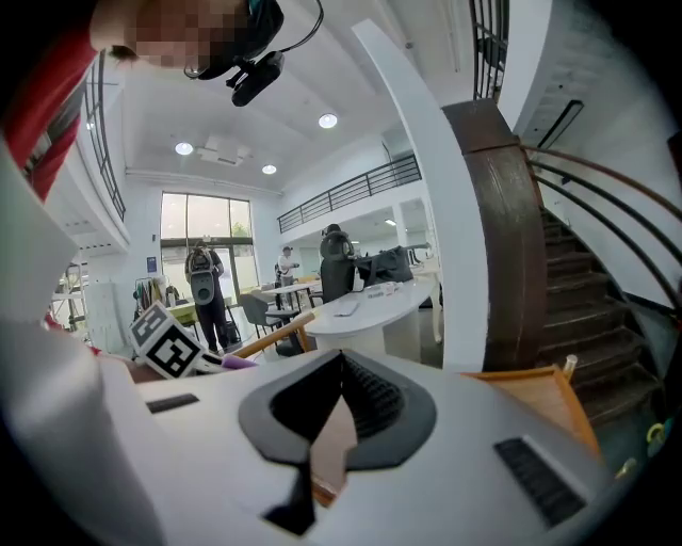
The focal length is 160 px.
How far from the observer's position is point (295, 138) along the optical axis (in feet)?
14.033

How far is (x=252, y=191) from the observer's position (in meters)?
5.654

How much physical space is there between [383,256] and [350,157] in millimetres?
5131

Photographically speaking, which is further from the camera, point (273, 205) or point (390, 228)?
point (273, 205)

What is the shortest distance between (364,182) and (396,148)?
6.222 feet

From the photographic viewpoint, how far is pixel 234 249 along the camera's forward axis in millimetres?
5192

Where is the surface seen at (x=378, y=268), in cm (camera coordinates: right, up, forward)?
(24.5, 1.9, 103.3)

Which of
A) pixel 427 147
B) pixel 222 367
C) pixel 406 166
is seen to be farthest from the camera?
pixel 406 166

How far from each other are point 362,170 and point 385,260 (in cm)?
464.9

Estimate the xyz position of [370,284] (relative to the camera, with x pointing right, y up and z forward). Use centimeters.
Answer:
(18.4, -8.3, 100.6)

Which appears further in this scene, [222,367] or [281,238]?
[281,238]

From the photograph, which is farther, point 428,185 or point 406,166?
point 406,166

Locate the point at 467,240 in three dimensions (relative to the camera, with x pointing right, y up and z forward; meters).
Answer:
(0.263, 0.064, 0.283)

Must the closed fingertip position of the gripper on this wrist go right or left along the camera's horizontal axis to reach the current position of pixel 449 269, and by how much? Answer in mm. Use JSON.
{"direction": "right", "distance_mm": 243}

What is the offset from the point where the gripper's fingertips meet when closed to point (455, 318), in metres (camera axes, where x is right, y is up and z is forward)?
(0.267, -0.055, 0.208)

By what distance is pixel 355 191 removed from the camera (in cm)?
470.4

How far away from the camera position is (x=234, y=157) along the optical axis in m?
3.806

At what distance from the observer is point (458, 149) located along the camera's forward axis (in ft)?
0.837

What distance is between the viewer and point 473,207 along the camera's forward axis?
0.265 metres

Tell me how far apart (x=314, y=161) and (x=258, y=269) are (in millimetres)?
4619

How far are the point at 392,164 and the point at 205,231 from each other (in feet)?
21.043

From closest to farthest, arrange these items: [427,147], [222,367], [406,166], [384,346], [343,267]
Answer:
[222,367], [427,147], [384,346], [343,267], [406,166]

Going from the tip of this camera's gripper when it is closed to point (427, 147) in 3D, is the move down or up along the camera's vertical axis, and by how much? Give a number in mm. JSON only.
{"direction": "up", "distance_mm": 339}

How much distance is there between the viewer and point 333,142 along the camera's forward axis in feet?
15.364

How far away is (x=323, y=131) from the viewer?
4.253 m

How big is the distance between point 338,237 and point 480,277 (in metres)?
0.803

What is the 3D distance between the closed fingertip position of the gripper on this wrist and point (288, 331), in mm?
369
